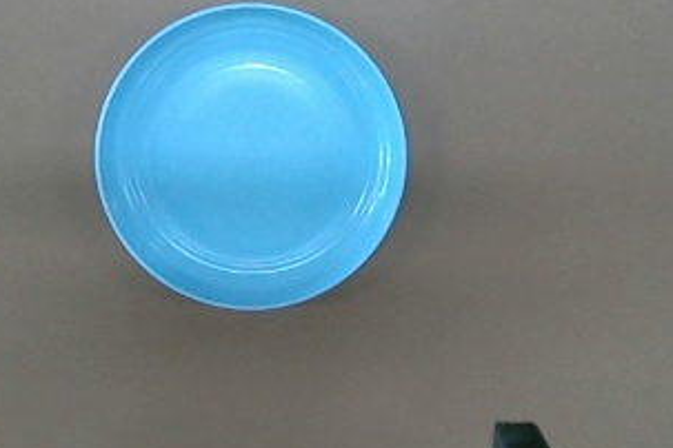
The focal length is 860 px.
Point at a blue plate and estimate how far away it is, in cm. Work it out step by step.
Location: (252, 140)
Edges: (96, 157), (405, 157)
Apparent size = 405 - 96 = 309 px
Actual size ≈ 19.5 cm
Distance = focal length · actual size / apparent size = 860 · 19.5 / 309 = 54.3 cm
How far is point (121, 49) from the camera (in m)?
0.559
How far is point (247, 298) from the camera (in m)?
0.557
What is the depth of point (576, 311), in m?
0.587
